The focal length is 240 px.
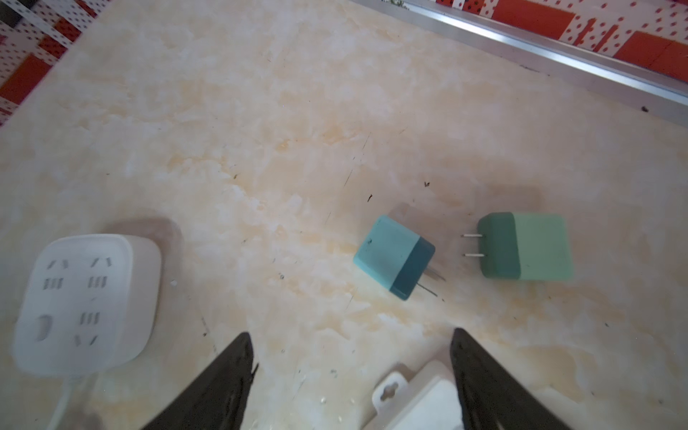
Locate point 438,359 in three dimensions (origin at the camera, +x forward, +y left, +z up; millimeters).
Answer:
(169, -63, -99)

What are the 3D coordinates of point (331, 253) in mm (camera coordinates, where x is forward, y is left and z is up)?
(197, 14, -34)

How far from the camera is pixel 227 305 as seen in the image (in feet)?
0.656

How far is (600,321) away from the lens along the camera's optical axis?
0.526ft

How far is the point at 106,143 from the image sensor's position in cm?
26.2

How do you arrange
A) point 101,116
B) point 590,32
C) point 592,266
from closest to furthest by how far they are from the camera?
1. point 592,266
2. point 590,32
3. point 101,116

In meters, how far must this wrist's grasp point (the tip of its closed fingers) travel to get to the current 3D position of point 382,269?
0.074

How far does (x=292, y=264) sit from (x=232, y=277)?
0.054 m

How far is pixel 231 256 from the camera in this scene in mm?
210

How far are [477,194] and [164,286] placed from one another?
0.276 metres

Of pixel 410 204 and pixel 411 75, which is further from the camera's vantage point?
pixel 411 75

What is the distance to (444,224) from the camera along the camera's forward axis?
19.0cm

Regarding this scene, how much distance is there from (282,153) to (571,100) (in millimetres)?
250

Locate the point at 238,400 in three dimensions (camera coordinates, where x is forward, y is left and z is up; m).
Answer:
(0.083, 0.038, -0.062)

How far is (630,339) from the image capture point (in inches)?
6.13

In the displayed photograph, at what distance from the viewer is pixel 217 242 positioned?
0.215m

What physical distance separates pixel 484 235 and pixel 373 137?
0.382ft

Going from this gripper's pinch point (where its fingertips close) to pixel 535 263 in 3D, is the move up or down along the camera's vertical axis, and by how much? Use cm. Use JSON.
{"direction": "up", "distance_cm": 1.9}

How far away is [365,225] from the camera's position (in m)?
0.199

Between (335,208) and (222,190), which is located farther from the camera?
(222,190)

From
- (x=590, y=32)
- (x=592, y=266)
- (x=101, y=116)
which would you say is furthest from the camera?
(x=101, y=116)

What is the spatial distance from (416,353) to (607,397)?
0.116 meters

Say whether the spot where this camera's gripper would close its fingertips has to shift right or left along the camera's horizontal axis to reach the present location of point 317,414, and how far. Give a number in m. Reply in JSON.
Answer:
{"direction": "left", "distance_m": 0.021}

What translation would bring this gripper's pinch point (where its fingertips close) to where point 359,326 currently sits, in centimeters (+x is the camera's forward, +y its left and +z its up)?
(8.7, -1.0, -3.2)

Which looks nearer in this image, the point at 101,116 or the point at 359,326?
the point at 359,326

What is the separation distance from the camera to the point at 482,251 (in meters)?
0.175

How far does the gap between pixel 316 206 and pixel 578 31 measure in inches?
11.39
